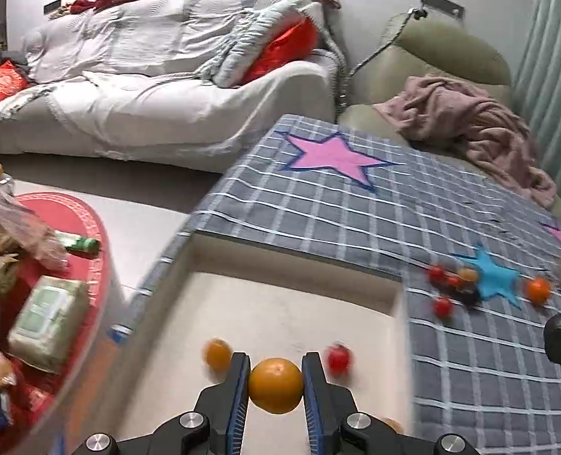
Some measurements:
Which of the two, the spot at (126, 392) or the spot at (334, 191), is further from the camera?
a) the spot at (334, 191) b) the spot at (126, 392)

a

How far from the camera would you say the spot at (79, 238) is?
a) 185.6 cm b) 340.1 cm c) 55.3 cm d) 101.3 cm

c

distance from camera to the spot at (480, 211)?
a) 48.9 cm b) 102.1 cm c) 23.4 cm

a

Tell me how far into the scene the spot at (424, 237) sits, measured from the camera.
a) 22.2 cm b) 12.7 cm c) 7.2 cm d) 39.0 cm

d

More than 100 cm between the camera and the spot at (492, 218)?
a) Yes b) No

b

